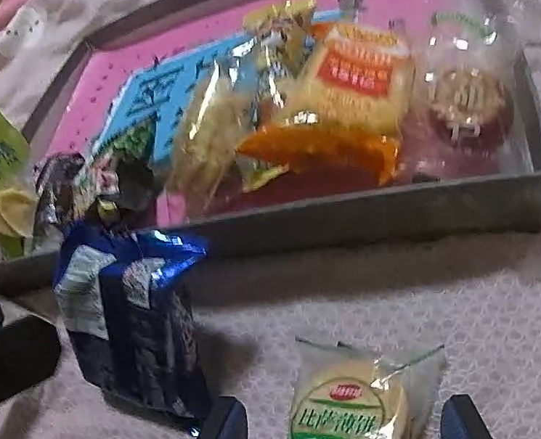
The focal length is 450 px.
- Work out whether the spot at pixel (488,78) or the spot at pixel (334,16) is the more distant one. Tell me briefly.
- Farther: the spot at pixel (334,16)
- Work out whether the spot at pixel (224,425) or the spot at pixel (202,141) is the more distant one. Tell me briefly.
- Farther: the spot at pixel (202,141)
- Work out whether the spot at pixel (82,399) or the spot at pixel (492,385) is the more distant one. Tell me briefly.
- Farther: the spot at pixel (82,399)
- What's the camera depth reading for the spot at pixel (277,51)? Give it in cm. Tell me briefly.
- Maybe 18.5 cm.
